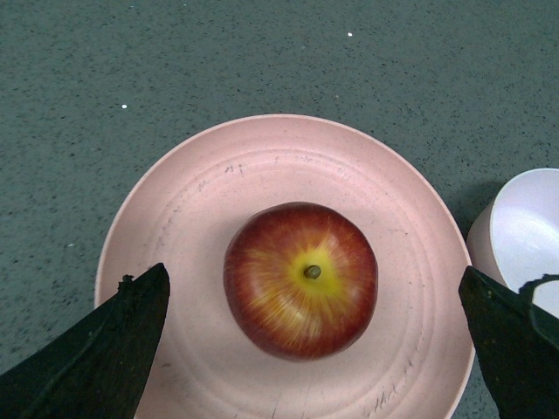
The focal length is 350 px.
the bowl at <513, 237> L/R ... right
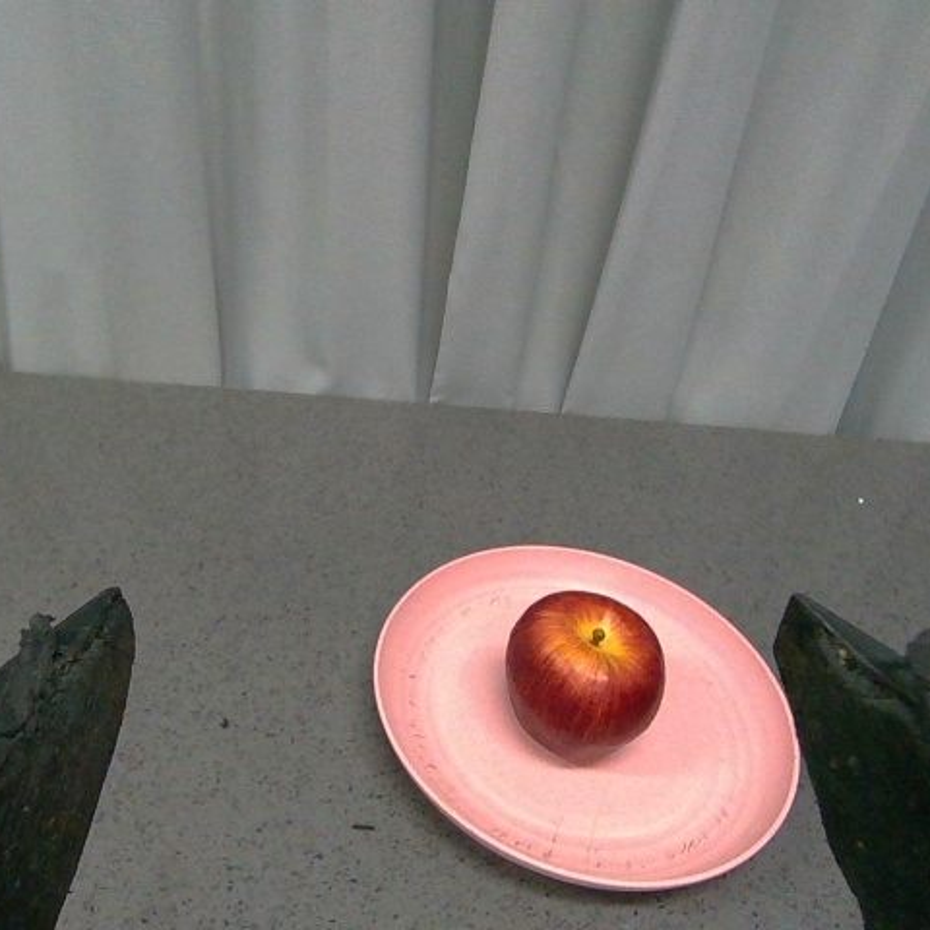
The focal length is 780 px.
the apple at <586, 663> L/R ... right
